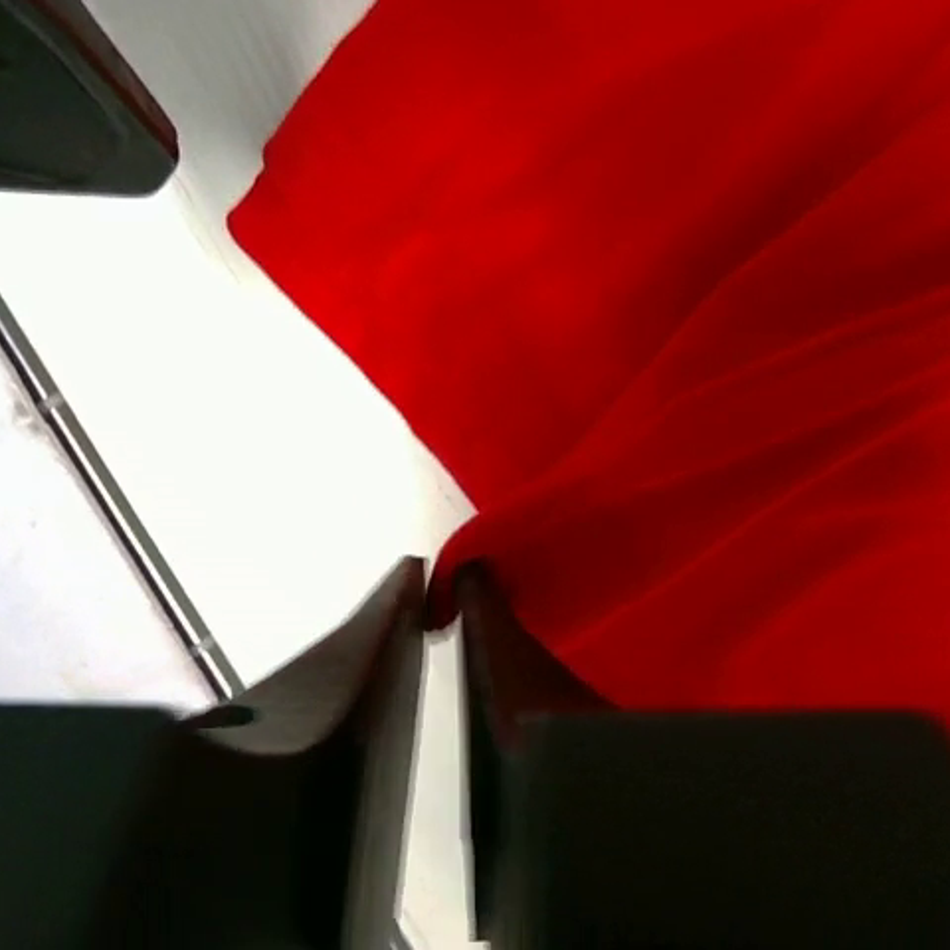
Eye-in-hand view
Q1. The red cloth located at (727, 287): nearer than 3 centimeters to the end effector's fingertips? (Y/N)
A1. N

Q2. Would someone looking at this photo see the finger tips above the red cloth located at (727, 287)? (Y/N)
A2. N

